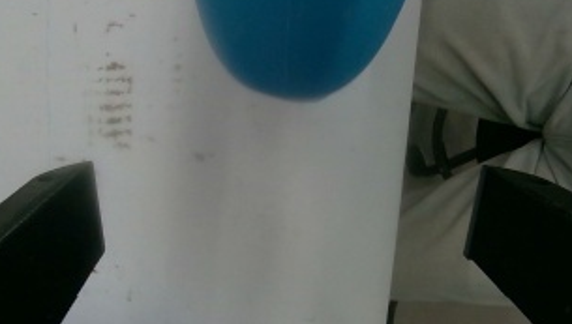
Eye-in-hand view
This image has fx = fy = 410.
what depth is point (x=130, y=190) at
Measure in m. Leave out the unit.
0.338
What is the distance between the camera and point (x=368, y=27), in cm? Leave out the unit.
8.9
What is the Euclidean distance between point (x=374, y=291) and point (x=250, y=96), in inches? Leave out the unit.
7.4
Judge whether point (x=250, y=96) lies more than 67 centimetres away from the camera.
no
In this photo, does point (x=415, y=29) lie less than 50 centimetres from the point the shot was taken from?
yes
